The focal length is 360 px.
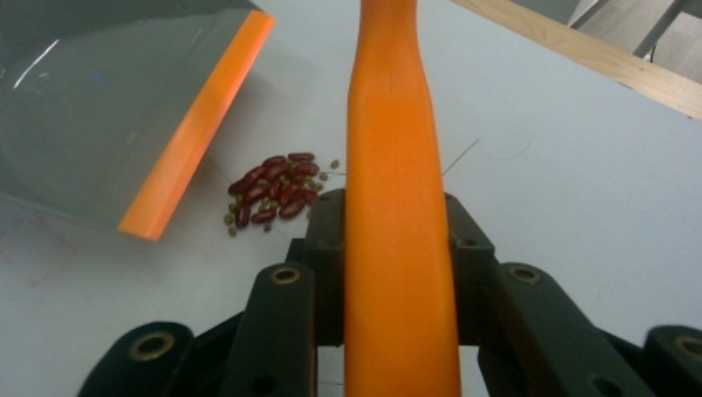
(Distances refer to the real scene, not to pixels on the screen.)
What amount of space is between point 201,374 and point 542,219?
214mm

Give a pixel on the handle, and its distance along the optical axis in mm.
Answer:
(398,205), 82 mm

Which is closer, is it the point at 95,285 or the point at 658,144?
the point at 95,285

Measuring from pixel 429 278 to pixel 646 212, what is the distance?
22.9 cm

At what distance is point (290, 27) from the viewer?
0.32 m

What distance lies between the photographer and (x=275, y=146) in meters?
0.24

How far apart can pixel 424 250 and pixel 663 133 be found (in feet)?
0.99

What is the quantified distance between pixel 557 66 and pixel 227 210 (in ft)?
0.98

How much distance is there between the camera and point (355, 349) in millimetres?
70

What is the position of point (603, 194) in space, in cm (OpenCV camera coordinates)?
(16.5, -0.2, 23.3)

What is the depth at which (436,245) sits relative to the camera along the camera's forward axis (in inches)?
3.06

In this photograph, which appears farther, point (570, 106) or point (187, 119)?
point (570, 106)

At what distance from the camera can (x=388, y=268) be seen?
0.248 ft

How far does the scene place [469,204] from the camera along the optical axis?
223mm

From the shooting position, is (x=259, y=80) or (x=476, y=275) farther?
(x=259, y=80)

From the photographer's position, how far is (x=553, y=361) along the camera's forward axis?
50 millimetres

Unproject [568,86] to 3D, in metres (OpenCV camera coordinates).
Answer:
(0.182, -0.093, 0.299)

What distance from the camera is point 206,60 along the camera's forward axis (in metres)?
0.21
